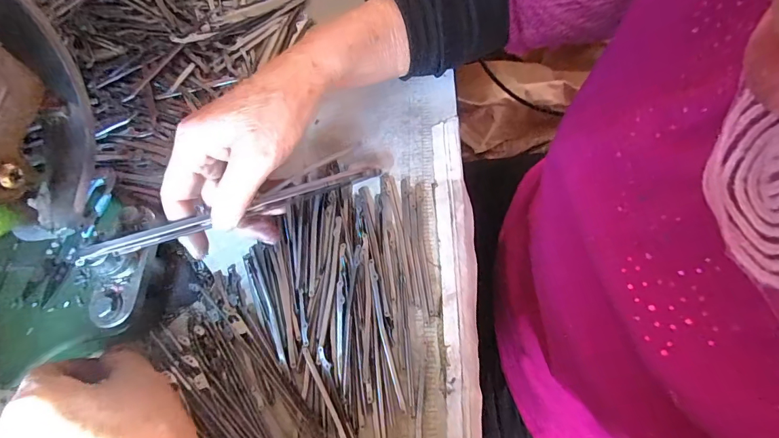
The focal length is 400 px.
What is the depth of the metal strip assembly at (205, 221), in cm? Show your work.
Endpoints: (77, 258), (380, 170)
Actual size ≈ 20.6 cm
Size in pixels = sqrt((380 - 77)^2 + (258 - 170)^2) = 316 px
Depth = focal length * actual size / size in pixels = 400 * 20.6 / 316 = 26.1 cm
